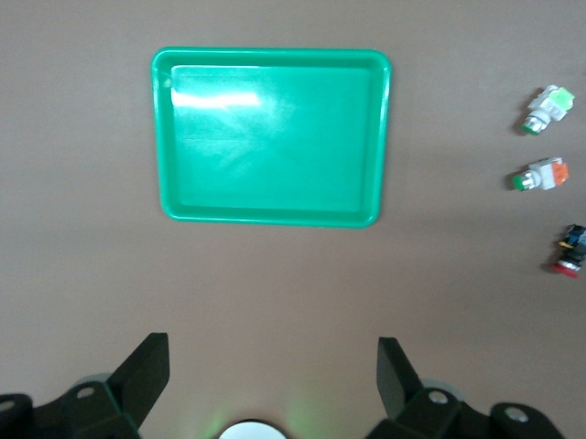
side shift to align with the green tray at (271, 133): 0.03 m to the left.
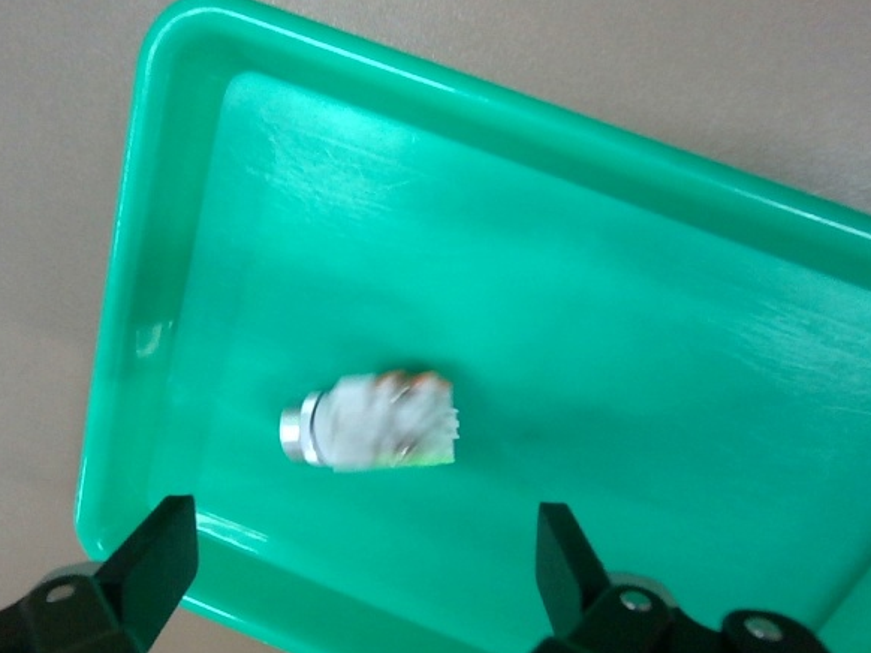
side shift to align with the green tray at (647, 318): 0.10 m to the right.
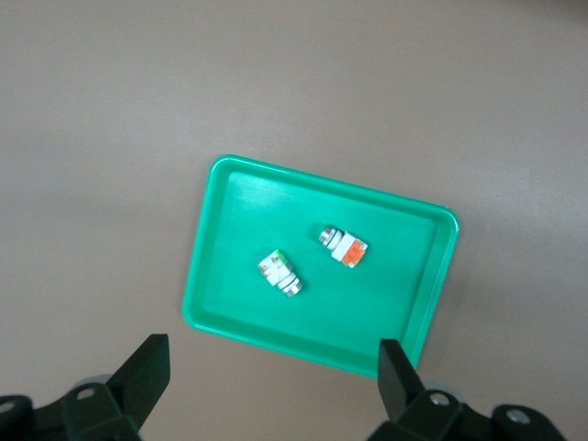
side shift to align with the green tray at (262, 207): 0.04 m to the left.
